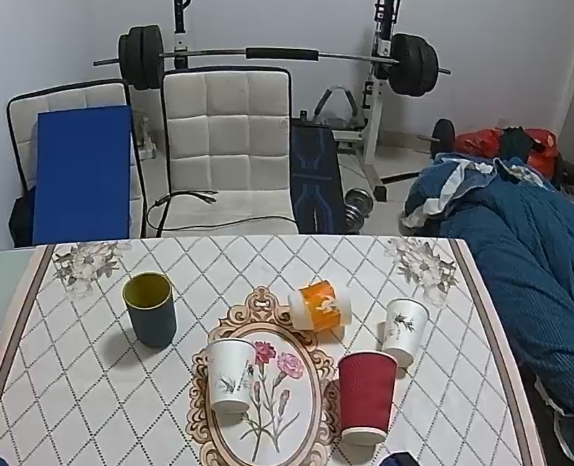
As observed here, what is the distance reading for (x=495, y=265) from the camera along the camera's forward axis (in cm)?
153.4

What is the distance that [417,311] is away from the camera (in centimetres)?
67.5

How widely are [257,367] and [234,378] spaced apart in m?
0.088

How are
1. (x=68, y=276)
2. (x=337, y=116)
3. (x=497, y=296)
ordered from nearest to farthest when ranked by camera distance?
(x=68, y=276) < (x=497, y=296) < (x=337, y=116)

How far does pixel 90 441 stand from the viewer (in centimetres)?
51.5

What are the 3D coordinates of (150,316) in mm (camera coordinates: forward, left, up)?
(592, 191, -116)

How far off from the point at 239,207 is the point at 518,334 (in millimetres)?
1033

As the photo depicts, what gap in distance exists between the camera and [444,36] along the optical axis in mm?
2312

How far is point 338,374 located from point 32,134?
120.7 centimetres

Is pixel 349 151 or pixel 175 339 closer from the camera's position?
pixel 175 339

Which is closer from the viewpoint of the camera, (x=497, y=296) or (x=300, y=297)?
(x=300, y=297)

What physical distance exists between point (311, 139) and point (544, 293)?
1.386 metres

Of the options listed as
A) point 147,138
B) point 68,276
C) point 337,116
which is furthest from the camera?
point 337,116

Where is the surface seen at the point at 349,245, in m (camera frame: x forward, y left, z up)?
(0.878, -0.124, -0.022)

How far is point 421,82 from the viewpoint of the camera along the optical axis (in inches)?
80.38

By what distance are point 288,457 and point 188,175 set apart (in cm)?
109.8

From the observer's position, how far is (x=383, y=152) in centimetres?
273.2

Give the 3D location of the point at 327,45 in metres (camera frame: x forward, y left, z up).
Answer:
(2.304, -0.263, 1.044)

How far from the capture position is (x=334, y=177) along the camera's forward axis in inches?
82.26

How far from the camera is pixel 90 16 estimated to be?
6.459ft

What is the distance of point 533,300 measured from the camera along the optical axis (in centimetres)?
134.6

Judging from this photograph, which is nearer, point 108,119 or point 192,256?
point 192,256

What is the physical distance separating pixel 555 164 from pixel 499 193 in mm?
1100
